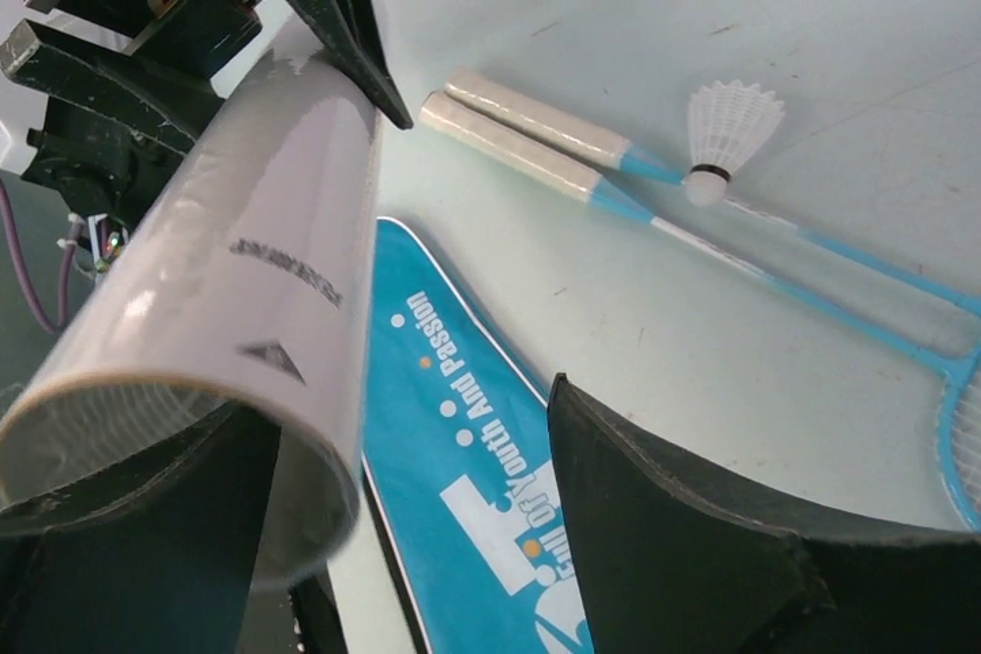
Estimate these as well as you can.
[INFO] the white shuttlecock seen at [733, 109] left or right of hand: right
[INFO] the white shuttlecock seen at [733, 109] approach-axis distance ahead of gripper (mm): 279
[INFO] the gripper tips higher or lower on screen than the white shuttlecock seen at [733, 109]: lower
